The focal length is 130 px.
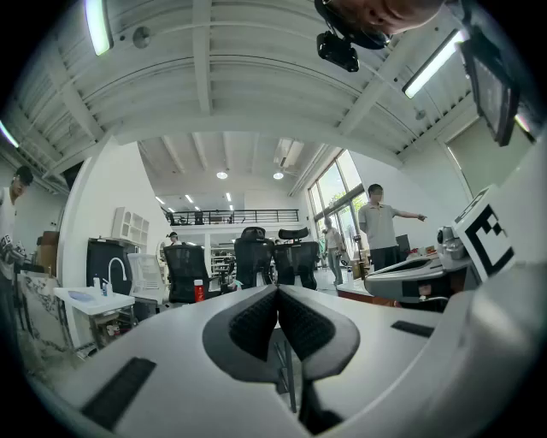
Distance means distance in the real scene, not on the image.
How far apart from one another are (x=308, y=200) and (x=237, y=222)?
366.8 centimetres

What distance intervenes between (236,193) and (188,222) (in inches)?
110.91

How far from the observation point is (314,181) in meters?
5.918

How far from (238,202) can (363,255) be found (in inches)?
227.80

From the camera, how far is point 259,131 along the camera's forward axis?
1466 millimetres

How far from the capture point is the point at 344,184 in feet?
13.825

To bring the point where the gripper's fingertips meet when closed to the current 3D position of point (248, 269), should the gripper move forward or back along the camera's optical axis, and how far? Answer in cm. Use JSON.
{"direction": "forward", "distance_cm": 120.4}

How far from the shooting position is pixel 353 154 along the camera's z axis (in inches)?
135.04

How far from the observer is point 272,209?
6.571 m

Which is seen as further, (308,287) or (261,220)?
(261,220)

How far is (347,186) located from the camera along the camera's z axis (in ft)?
13.665

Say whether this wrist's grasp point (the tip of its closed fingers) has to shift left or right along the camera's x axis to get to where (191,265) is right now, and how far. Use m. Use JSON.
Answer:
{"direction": "left", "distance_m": 0.850}

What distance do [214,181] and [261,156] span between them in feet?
8.981

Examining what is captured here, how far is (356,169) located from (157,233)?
6374 mm

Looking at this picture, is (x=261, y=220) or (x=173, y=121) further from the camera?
(x=261, y=220)

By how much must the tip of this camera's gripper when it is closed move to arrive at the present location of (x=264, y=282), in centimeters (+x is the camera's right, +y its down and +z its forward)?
(-11.6, 62.9, 120.1)

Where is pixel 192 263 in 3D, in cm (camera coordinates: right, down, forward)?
(-81.5, 43.4, 112.8)

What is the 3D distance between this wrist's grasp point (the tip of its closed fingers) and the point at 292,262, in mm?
1329

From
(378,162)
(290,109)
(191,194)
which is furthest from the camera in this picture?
(191,194)

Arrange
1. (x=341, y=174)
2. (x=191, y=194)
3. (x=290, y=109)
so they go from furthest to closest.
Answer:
(x=191, y=194), (x=341, y=174), (x=290, y=109)

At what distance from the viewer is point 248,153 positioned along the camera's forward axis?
17.659 feet

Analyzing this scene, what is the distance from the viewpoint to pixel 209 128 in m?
1.297

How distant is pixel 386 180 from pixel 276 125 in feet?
9.787

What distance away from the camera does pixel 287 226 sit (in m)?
6.316

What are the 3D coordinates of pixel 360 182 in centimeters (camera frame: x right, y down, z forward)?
(273.0, -118.1, 359.5)

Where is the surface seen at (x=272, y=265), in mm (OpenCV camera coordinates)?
(-31, 621, 1683)

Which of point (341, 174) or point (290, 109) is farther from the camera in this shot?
point (341, 174)
